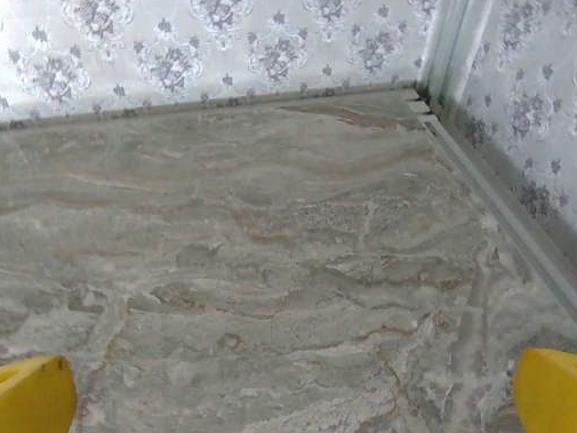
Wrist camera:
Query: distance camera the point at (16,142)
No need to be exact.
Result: ~17 in
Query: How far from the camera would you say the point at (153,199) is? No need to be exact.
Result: ~15 in
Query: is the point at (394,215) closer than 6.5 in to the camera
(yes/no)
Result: No
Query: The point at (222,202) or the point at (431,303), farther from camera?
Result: The point at (222,202)
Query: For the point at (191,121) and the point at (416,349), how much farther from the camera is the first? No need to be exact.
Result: ~7 in
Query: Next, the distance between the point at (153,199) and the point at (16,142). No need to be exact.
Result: ~7 in
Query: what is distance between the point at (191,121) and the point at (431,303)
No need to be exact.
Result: ~12 in
